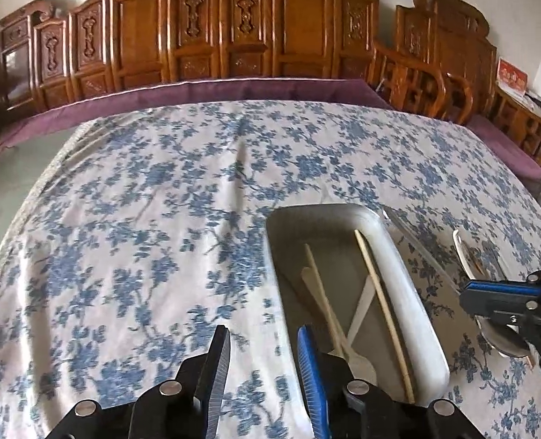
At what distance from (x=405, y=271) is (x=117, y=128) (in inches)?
22.86

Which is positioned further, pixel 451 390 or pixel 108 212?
pixel 108 212

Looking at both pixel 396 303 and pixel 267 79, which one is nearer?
pixel 396 303

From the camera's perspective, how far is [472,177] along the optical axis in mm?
486

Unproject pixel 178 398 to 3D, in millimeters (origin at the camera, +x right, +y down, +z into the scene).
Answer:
(-27, 51, 69)

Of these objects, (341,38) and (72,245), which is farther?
(341,38)

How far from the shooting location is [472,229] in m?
0.369

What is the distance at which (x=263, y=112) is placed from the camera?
22.89 inches

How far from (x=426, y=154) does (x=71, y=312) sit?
2.108ft

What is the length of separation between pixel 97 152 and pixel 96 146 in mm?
30

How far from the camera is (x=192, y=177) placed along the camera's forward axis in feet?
1.326

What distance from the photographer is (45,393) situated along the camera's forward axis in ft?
0.560

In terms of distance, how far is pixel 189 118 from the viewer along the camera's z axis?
0.554 meters

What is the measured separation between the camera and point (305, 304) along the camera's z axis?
26.6 cm

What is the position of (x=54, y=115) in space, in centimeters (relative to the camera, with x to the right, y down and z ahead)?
(-93.6, -50.3, 94.7)

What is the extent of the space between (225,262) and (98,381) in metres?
0.178

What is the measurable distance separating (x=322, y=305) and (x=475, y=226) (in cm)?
31.0

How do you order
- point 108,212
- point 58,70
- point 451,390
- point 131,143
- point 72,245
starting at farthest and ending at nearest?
point 58,70, point 131,143, point 108,212, point 72,245, point 451,390

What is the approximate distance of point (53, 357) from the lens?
200 millimetres

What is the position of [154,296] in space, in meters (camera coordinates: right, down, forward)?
(-0.116, 0.074, 0.263)

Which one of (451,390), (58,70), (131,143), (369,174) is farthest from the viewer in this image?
(58,70)

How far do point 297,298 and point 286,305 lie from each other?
1.5 cm

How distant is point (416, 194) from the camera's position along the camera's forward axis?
0.413 meters
